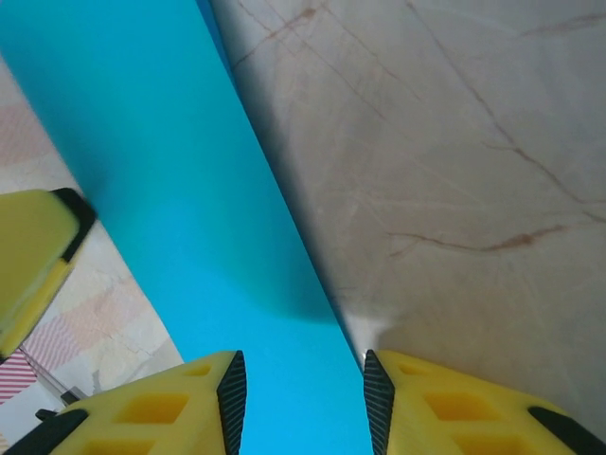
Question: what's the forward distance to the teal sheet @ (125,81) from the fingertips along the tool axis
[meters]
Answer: roughly 0.039 meters

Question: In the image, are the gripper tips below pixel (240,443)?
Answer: no

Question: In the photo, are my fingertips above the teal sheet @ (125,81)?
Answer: no

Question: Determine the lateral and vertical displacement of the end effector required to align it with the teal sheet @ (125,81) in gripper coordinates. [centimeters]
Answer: left by 4.9 centimeters, up by 6.4 centimeters

